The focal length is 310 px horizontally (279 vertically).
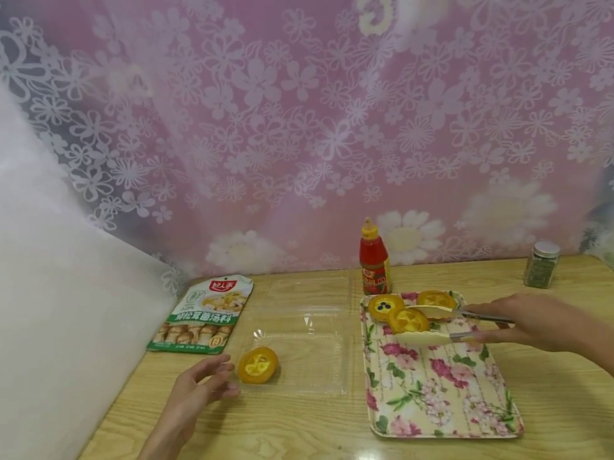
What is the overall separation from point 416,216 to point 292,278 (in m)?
0.35

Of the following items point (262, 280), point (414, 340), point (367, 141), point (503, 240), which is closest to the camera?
point (414, 340)

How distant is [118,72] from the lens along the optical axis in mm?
512

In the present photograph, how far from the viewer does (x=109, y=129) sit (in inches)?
21.96

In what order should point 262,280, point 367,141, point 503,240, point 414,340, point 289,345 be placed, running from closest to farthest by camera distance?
point 414,340 → point 367,141 → point 289,345 → point 503,240 → point 262,280

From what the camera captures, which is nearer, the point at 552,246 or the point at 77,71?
the point at 77,71

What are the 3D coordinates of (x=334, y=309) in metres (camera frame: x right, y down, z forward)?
(0.061, 0.194, 0.674)

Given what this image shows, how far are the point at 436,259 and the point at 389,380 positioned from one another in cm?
36.3

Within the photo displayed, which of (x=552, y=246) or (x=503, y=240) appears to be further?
(x=503, y=240)

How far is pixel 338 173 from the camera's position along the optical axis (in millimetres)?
588

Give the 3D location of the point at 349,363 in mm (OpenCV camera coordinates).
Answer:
(79, 273, 563)

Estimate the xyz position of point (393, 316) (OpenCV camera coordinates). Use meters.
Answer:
(0.147, 0.164, 0.518)

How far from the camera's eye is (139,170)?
604 mm

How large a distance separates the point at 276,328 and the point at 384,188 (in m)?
0.40

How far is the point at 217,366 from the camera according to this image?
21.23 inches

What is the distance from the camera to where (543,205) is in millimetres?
615

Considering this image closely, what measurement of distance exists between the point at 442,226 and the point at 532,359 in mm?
318

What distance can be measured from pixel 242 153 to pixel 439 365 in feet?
1.77

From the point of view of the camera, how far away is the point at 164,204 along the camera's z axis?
2.165 ft

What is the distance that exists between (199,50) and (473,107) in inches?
17.49

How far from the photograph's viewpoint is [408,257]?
74.1cm

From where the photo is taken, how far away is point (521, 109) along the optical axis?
1.700ft

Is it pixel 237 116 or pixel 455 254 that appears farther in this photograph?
pixel 455 254
